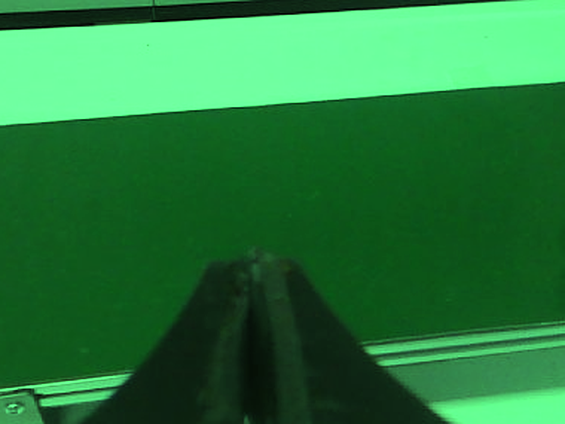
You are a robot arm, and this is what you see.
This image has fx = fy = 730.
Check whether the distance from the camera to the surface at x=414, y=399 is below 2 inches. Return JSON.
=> {"result": false}
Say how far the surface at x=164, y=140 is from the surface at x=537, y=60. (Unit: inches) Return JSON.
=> {"result_in": 12.0}
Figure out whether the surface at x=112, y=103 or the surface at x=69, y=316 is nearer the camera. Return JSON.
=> {"result": "surface at x=69, y=316"}
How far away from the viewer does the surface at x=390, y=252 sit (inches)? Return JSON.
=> {"result_in": 13.7}
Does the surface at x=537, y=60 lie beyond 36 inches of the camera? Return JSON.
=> {"result": false}
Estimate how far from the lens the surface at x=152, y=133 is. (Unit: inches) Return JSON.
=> {"result_in": 15.2}
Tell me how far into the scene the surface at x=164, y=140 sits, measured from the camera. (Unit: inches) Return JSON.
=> {"result_in": 15.1}
